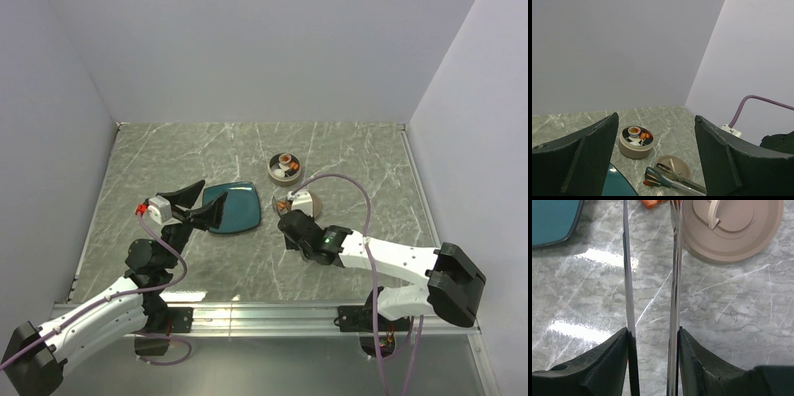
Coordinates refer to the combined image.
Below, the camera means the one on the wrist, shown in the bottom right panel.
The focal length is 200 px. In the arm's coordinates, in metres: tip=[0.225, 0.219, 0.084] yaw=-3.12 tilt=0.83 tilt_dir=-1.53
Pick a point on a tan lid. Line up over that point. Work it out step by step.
Tan lid: pixel (737, 224)
Spot straight below the gripper: (657, 321)
Offset right in the picture ≈ 0.083 m
Offset up in the picture ≈ 0.103 m
Picture right, in the arm's axes = (cos(yaw), sin(yaw)) = (cos(-3.12), sin(-3.12)) = (-1.000, -0.022)
Picture up, in the arm's axes = (-sin(yaw), cos(yaw)) = (0.022, -1.000)
Move = offset right · picture right + offset up · picture up = 0.083 · (-1.000, -0.022) + 0.103 · (0.022, -1.000) = (-0.081, -0.105) m
Target = tip + move = (0.225, 0.219) + (-0.081, -0.105) = (0.144, 0.114) m
Length of the move = √((-0.081)² + (-0.105)²) = 0.133 m
Already lined up (within 0.02 m)? 0.133 ≥ 0.02, so no
